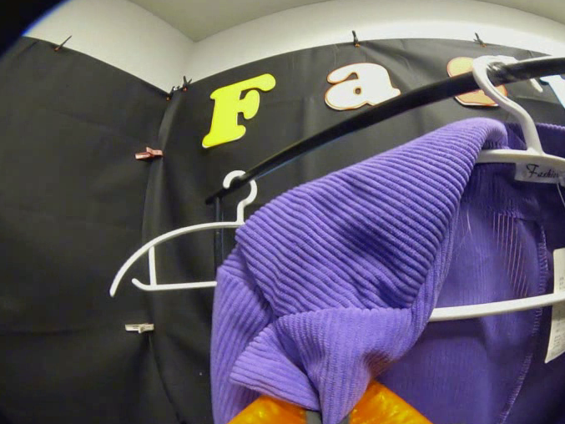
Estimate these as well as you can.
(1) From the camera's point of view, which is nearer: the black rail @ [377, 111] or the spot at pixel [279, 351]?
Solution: The spot at pixel [279, 351].
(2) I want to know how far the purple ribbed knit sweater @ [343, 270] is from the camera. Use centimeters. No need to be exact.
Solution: 10 centimetres.
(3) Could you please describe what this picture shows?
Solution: A purple ribbed garment is held by orange gripper fingers near a black rail with white hangers, in front of a black cloth backdrop decorated with colourful letters and small clips.
